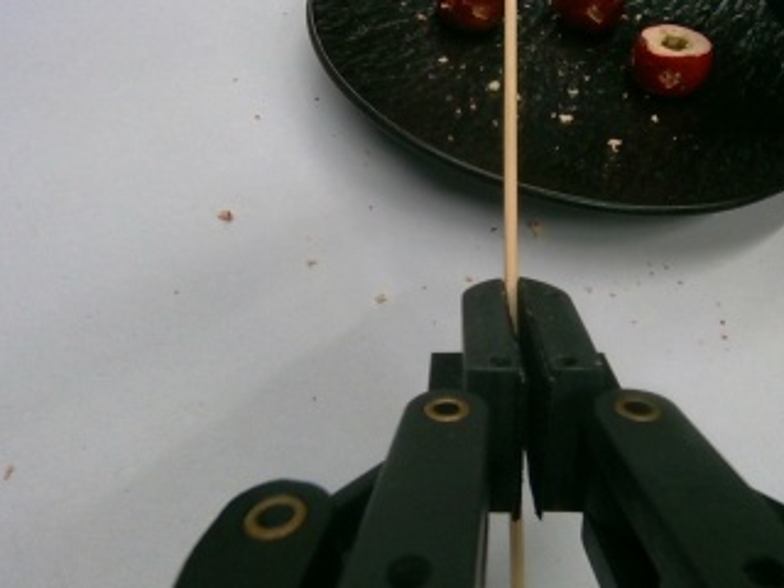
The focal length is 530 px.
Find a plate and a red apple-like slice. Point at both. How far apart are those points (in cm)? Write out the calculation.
Plate: at (625, 153), depth ≈ 18.3 cm
Red apple-like slice: at (670, 62), depth ≈ 19.5 cm
Gap in the image plane ≈ 4.2 cm
Depth gap = 19.5 - 18.3 = 1.2 cm
Straight-line distance = √(gap in the image plane² + depth gap²) = √(4.2² + 1.2²) = 4.4 cm
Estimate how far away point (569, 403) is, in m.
0.074
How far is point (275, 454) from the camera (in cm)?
12.6
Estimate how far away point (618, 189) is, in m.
0.161
